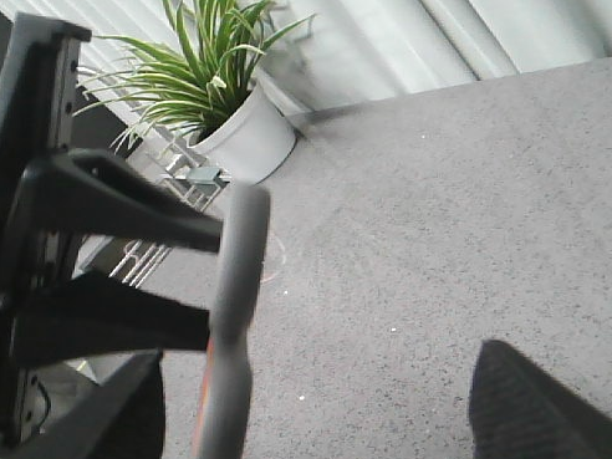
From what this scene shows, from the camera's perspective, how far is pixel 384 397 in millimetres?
519

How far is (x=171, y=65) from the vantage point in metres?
1.05

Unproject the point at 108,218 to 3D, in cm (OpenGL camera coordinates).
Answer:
(-6.9, 0.4, -21.6)

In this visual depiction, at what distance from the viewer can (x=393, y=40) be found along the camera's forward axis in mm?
846

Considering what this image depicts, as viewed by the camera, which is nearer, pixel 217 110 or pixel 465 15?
pixel 465 15

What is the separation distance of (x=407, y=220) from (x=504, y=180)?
0.12 metres

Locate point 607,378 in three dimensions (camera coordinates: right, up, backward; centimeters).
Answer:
(19.4, -9.6, -39.2)

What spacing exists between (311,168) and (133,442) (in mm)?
921

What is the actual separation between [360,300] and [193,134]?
0.66 m

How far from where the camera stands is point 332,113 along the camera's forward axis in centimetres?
111.9

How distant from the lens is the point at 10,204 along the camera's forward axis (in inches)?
8.56

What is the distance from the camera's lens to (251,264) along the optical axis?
0.538 feet

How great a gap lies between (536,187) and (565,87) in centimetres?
15.0

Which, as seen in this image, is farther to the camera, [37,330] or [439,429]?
[439,429]

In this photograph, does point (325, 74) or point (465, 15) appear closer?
point (465, 15)

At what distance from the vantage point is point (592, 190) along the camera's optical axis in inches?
20.36

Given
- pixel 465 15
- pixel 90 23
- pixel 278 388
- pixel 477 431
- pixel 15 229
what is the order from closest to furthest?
pixel 477 431
pixel 15 229
pixel 278 388
pixel 465 15
pixel 90 23

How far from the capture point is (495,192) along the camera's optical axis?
2.001ft

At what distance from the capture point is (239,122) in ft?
3.54

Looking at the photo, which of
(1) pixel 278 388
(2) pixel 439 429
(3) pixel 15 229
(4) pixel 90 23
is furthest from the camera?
(4) pixel 90 23

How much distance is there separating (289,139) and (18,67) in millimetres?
942

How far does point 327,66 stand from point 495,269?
60.8 cm

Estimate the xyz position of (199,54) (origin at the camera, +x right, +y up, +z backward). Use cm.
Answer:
(-18.0, 29.7, -103.5)
